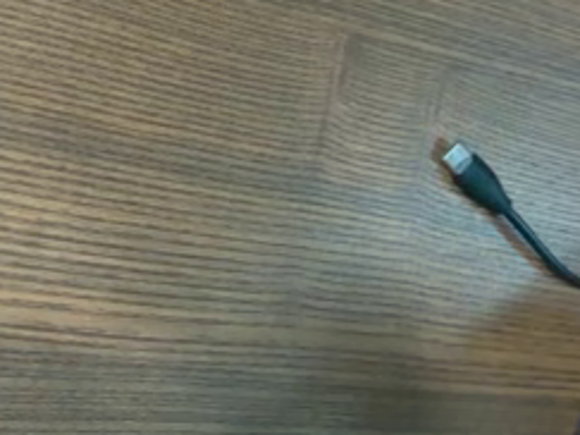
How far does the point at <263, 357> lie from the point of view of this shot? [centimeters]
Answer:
~22.6 cm.
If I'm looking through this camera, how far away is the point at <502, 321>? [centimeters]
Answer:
~26.9 cm.
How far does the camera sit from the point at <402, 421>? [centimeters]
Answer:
~25.3 cm.
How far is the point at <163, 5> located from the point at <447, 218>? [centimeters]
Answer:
~11.3 cm.
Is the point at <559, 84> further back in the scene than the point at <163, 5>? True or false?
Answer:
True.
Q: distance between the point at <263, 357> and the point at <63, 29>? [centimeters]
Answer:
~10.7 cm.
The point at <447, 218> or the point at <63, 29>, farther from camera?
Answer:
The point at <447, 218>.
